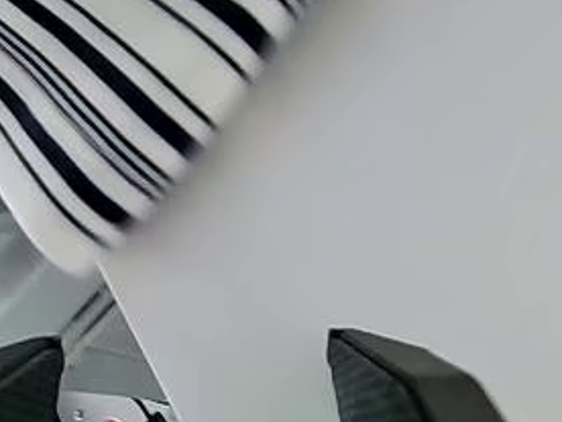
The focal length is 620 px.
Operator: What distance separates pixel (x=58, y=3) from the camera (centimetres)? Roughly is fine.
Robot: approx. 14 centimetres
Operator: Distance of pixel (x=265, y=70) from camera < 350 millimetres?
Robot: yes
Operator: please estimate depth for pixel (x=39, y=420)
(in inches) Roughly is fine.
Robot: approx. 3 inches
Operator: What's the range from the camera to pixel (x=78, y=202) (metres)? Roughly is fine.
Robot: approx. 0.14 metres
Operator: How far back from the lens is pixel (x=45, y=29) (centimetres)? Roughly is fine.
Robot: approx. 14 centimetres
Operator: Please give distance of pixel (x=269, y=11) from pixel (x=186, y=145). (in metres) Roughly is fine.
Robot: approx. 0.03 metres
